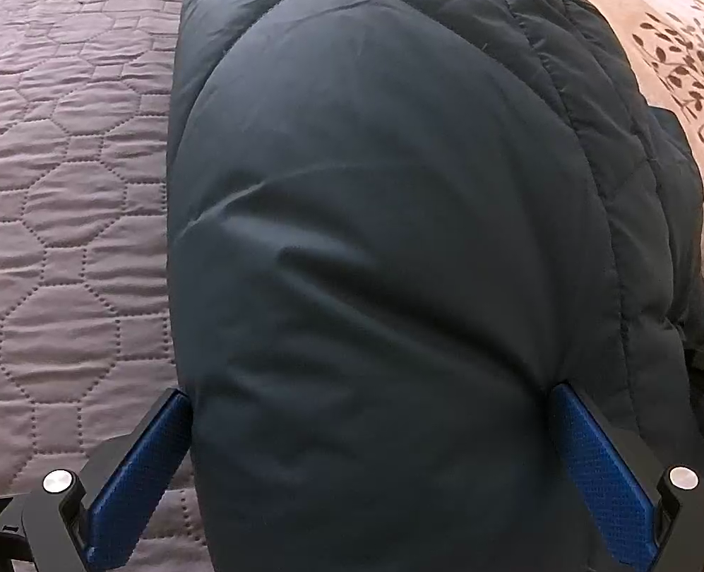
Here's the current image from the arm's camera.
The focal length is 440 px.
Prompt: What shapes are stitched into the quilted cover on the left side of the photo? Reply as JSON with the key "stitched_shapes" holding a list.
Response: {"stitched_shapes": ["octagons", "squares"]}

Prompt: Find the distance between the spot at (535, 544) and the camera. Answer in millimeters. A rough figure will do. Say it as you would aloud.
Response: Ninety-eight millimetres

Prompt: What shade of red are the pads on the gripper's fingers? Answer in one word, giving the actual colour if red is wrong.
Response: Blue

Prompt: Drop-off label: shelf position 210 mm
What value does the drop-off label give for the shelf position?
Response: The label gives the shelf position as 210 mm.

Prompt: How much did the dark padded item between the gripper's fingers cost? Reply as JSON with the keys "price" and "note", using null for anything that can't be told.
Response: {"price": null, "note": "The price can't be told from the photo."}

